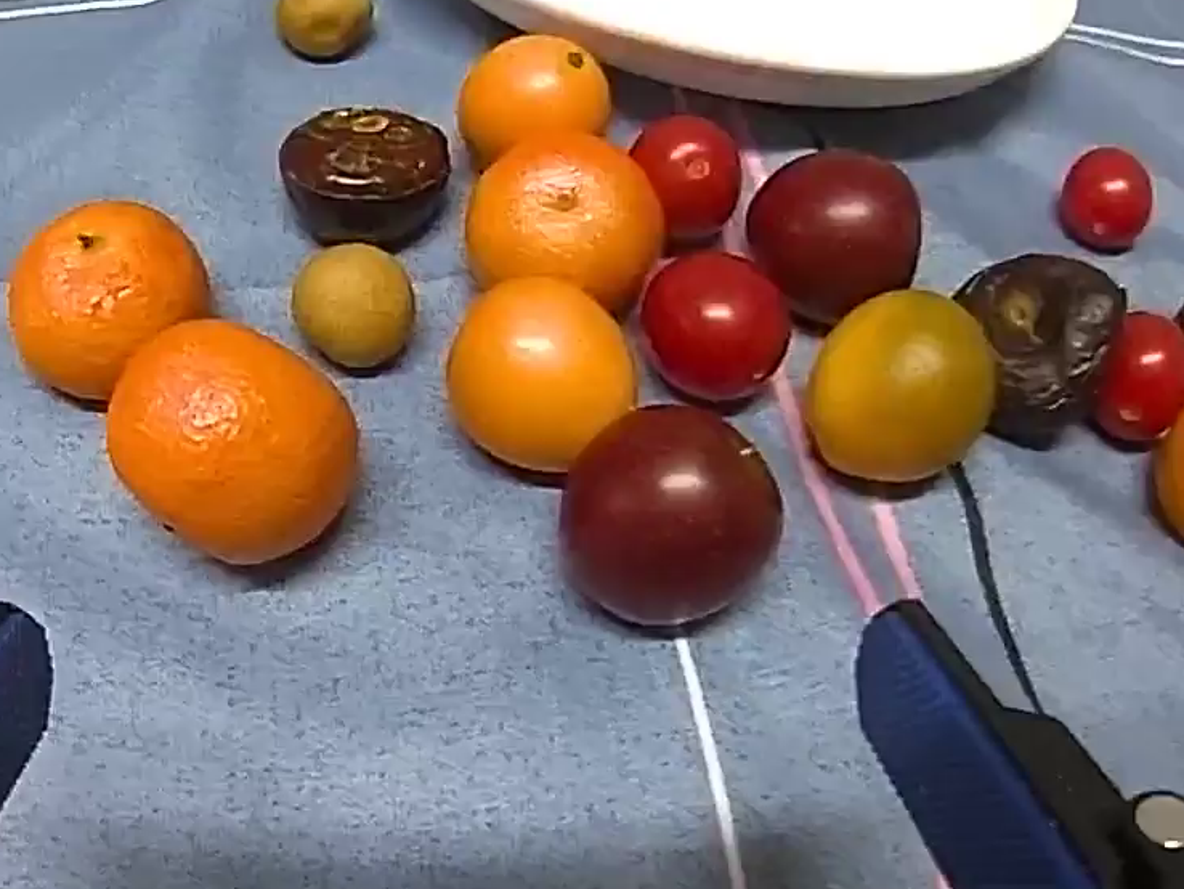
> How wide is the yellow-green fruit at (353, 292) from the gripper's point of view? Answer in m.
0.025 m.
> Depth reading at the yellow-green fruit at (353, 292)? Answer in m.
0.202 m.
